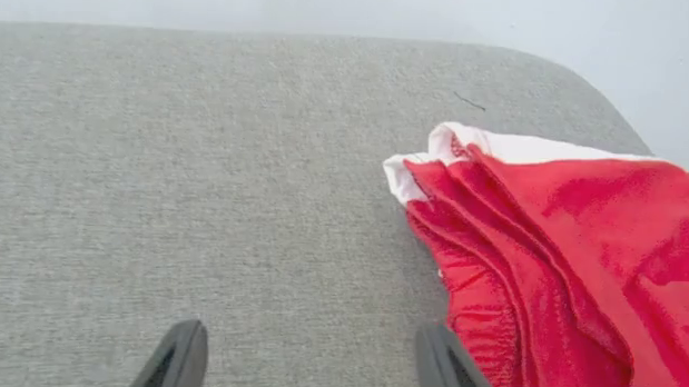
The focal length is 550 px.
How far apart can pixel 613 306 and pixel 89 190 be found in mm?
191

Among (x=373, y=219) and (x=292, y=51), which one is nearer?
(x=373, y=219)

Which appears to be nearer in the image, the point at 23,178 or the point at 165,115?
the point at 23,178

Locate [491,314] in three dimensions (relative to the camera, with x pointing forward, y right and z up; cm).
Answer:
(15.9, 4.3, -3.5)

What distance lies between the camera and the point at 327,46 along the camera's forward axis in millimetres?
354

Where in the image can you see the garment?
(659, 335)

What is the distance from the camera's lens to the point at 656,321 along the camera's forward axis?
180mm

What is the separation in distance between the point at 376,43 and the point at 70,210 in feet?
0.745

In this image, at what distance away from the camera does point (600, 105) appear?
1.221ft

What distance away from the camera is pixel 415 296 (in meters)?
0.209

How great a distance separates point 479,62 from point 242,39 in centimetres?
14.8

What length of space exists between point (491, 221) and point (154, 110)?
0.545ft

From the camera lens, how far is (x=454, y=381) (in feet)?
0.296

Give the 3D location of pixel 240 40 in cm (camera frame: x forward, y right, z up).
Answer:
(34.0, -6.0, 8.7)

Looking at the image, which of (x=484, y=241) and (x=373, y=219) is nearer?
(x=484, y=241)

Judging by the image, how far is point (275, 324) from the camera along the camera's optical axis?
18.5 cm

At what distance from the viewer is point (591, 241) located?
0.197m

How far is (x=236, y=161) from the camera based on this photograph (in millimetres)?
247
